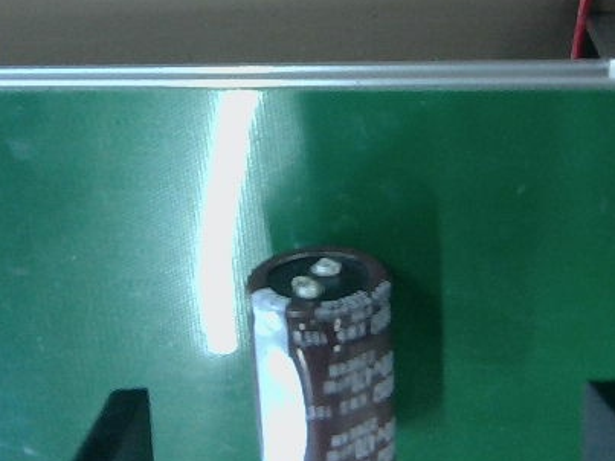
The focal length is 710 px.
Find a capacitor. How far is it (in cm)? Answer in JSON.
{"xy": [321, 299], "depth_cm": 14.5}
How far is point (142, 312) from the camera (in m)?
0.182
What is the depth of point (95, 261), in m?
0.181
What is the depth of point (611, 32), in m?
0.168
